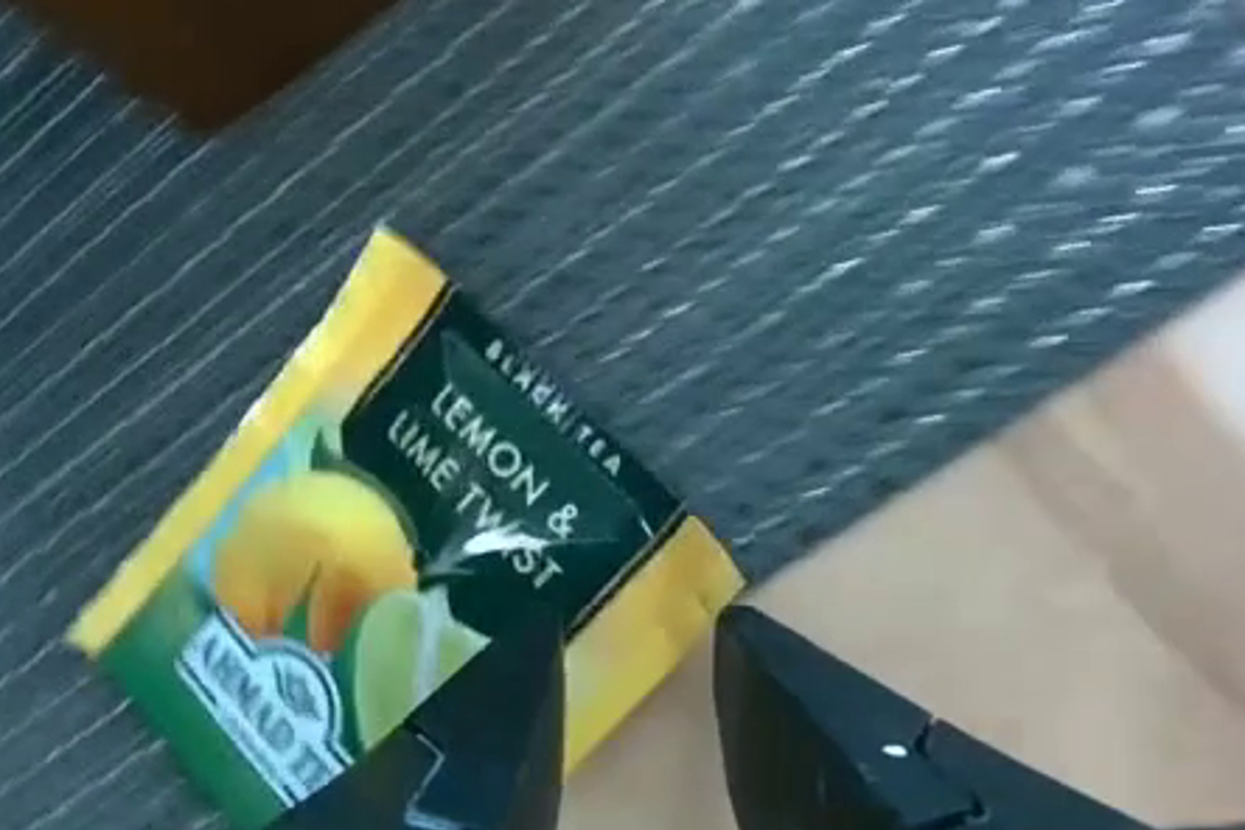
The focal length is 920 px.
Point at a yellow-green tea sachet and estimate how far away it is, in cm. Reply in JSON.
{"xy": [416, 503], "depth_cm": 12.3}
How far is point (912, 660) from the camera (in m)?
0.11
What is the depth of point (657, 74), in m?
0.12
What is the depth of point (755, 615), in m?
0.10
